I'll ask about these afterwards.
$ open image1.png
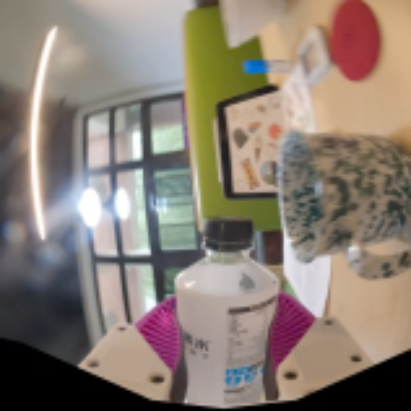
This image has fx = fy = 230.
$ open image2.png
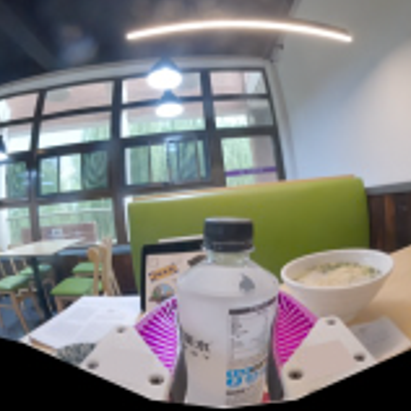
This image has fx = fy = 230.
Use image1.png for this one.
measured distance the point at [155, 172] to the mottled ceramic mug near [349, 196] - 3.08 m.
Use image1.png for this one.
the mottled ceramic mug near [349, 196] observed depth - 0.10 m.
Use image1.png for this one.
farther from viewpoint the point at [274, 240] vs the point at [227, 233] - The point at [274, 240].
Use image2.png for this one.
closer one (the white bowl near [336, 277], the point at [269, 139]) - The white bowl near [336, 277].
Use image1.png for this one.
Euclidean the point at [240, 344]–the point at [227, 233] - 0.05 m.
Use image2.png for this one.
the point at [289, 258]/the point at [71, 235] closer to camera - The point at [289, 258].
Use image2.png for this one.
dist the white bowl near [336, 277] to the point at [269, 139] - 3.06 m.
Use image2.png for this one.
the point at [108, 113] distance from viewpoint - 2.84 m.
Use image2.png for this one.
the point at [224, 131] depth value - 3.02 m.
